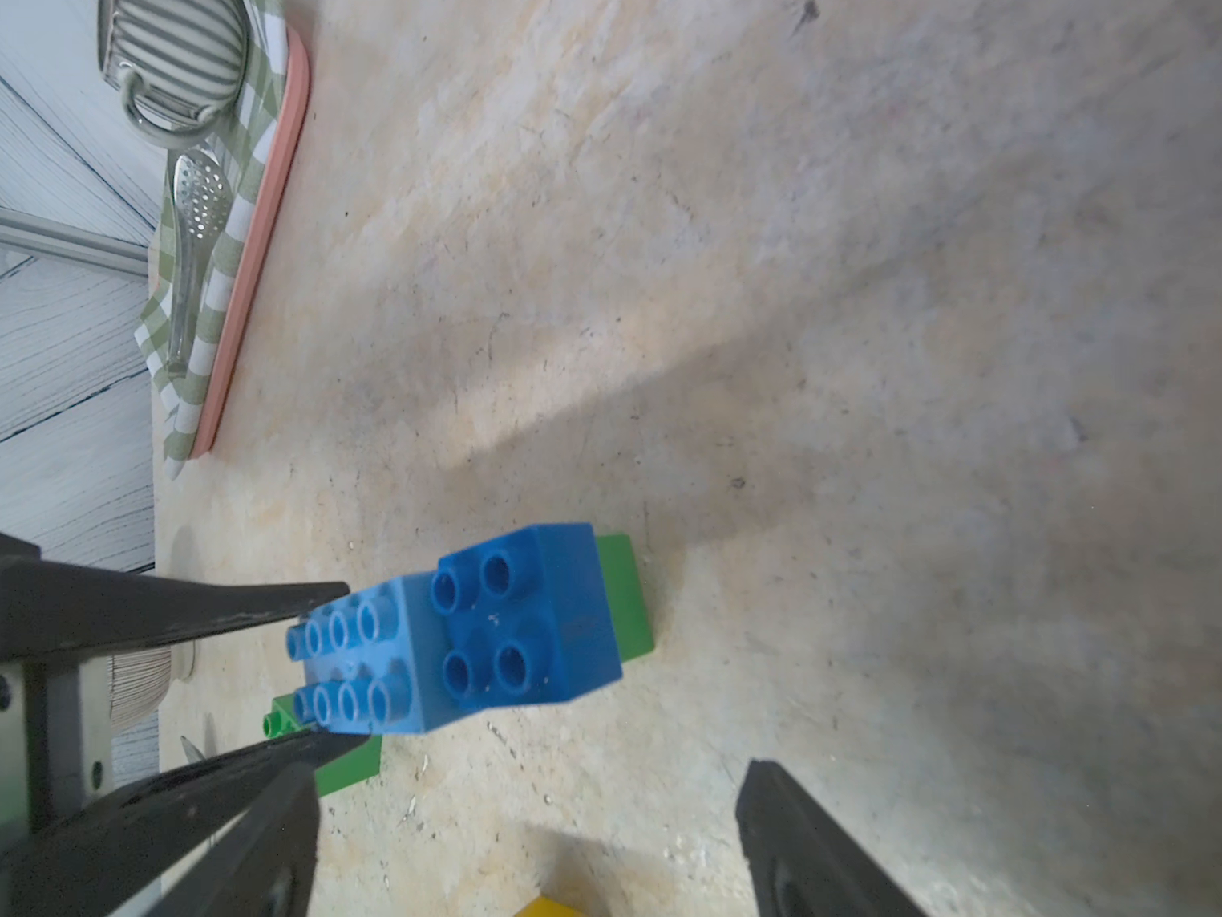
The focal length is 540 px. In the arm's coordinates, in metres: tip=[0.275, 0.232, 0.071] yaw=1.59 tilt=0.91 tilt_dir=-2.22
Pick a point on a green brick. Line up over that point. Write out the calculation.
Green brick: at (625, 595)
Spot straight below the gripper: (708, 689)
Gap right in the picture ≈ -0.020 m
Gap up in the picture ≈ 0.020 m
Picture right, in the arm's axes = (cos(yaw), sin(yaw)) = (cos(1.59), sin(1.59)) = (-0.019, 1.000)
Picture up, in the arm's axes = (-sin(yaw), cos(yaw)) = (-1.000, -0.019)
Move = gap right × picture right + gap up × picture up = -0.020 × (-0.019, 1.000) + 0.020 × (-1.000, -0.019) = (-0.020, -0.020) m
Target = tip + move = (0.275, 0.232) + (-0.020, -0.020) = (0.255, 0.212) m
Distance to move = √((-0.020)² + (-0.020)²) = 0.028 m
Already lined up (within 0.02 m)? 0.028 ≥ 0.02, so no
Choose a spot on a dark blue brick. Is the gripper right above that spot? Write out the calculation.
Dark blue brick: at (525, 622)
Spot straight below the gripper: (708, 689)
Gap right in the picture ≈ -0.012 m
Gap up in the picture ≈ 0.021 m
Picture right, in the arm's axes = (cos(yaw), sin(yaw)) = (cos(1.59), sin(1.59)) = (-0.019, 1.000)
Picture up, in the arm's axes = (-sin(yaw), cos(yaw)) = (-1.000, -0.019)
Move = gap right × picture right + gap up × picture up = -0.012 × (-0.019, 1.000) + 0.021 × (-1.000, -0.019) = (-0.021, -0.012) m
Target = tip + move = (0.275, 0.232) + (-0.021, -0.012) = (0.254, 0.220) m
Distance to move = √((-0.021)² + (-0.012)²) = 0.024 m
Lined up (within 0.02 m)? 0.024 ≥ 0.02, so no
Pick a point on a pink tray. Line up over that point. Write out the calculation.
Pink tray: at (267, 206)
Spot straight below the gripper: (708, 689)
Gap right in the picture ≈ -0.288 m
Gap up in the picture ≈ 0.213 m
Picture right, in the arm's axes = (cos(yaw), sin(yaw)) = (cos(1.59), sin(1.59)) = (-0.019, 1.000)
Picture up, in the arm's axes = (-sin(yaw), cos(yaw)) = (-1.000, -0.019)
Move = gap right × picture right + gap up × picture up = -0.288 × (-0.019, 1.000) + 0.213 × (-1.000, -0.019) = (-0.208, -0.292) m
Target = tip + move = (0.275, 0.232) + (-0.208, -0.292) = (0.067, -0.060) m
Distance to move = √((-0.208)² + (-0.292)²) = 0.359 m
Already lined up (within 0.02 m)? 0.359 ≥ 0.02, so no
